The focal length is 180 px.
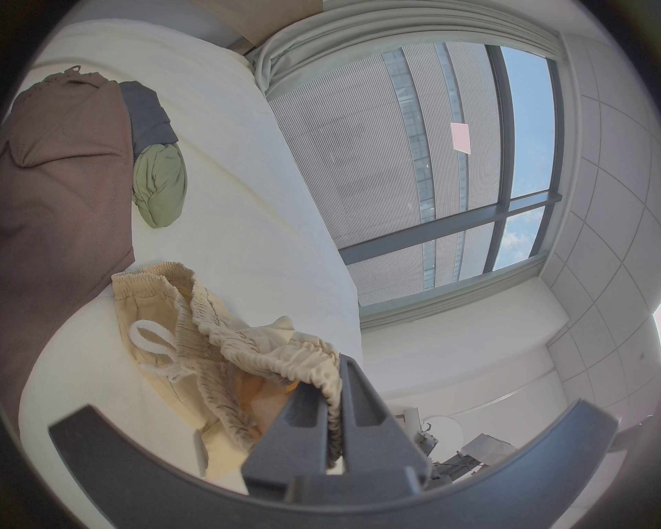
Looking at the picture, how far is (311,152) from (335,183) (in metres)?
0.275

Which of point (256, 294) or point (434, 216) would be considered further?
point (434, 216)

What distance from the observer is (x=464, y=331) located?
1.708 metres

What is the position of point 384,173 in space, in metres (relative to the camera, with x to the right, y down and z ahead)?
(0.387, -0.652, 1.156)

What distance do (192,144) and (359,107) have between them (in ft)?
3.391

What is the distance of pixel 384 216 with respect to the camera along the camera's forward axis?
140.3 centimetres

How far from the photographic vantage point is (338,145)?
1030 mm

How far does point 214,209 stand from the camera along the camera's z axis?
31.4cm

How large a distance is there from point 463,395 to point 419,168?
101.74 inches

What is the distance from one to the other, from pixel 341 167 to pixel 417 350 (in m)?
2.008

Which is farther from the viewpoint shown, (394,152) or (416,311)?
(416,311)

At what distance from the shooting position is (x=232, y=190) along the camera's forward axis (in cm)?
37.7

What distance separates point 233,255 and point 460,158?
156.1 centimetres

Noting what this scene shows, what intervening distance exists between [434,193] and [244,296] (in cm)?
148.6

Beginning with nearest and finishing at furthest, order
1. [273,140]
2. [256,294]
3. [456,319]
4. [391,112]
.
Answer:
[256,294] < [273,140] < [391,112] < [456,319]

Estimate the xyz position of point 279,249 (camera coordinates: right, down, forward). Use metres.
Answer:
(-0.155, -0.048, 0.531)

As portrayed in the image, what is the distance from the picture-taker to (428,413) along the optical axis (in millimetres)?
1631

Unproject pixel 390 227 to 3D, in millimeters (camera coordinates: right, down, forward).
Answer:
(518, -318, 1473)

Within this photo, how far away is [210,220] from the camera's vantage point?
11.73 inches

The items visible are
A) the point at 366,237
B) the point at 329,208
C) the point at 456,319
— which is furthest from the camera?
the point at 456,319

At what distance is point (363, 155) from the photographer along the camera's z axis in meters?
1.077

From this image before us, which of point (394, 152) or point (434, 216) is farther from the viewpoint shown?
point (434, 216)

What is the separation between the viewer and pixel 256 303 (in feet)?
1.226
